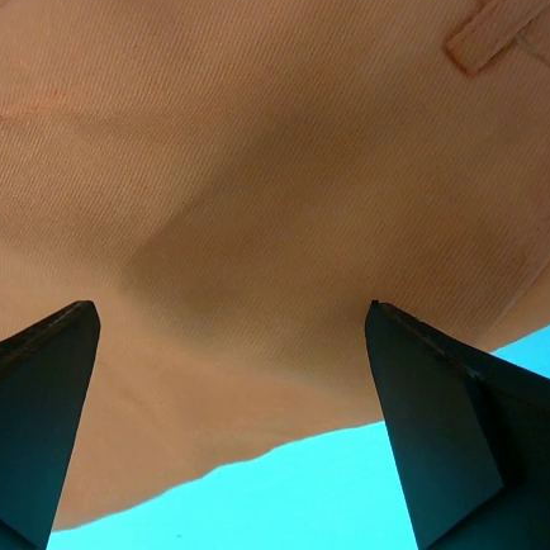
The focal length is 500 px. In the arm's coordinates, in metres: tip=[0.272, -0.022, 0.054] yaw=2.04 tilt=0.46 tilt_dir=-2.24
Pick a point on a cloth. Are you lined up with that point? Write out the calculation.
Cloth: at (228, 143)
Going straight down, the gripper lands at: (244, 274)
Error right in the picture ≈ -0.006 m
Error up in the picture ≈ 0.043 m
Picture right, in the arm's axes = (cos(yaw), sin(yaw)) = (cos(2.04), sin(2.04)) = (-0.452, 0.892)
Picture up, in the arm's axes = (-sin(yaw), cos(yaw)) = (-0.892, -0.452)
Move = error right * picture right + error up * picture up = -0.006 * (-0.452, 0.892) + 0.043 * (-0.892, -0.452) = (-0.036, -0.025) m
New position = tip + move = (0.272, -0.022) + (-0.036, -0.025) = (0.236, -0.047) m
Length of the move = sqrt((-0.036)^2 + (-0.025)^2) = 0.044 m
Lined up (within 0.02 m)? 0.044 >= 0.02, so no
